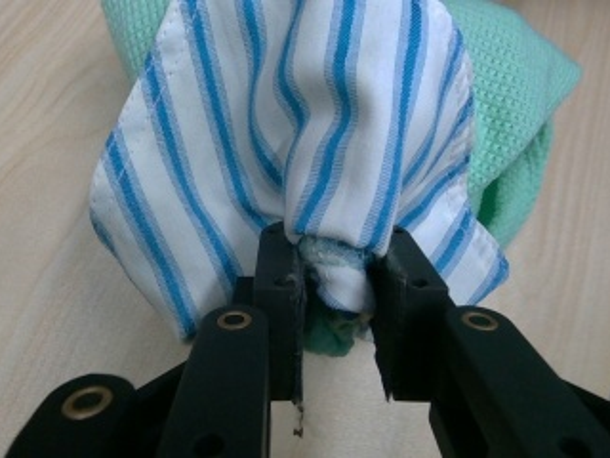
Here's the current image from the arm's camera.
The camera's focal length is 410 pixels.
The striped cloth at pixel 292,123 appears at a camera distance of 9 cm.
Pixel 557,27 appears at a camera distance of 21 cm.
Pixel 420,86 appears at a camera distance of 8 cm.
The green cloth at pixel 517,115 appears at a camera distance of 11 cm.
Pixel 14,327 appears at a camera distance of 12 cm.
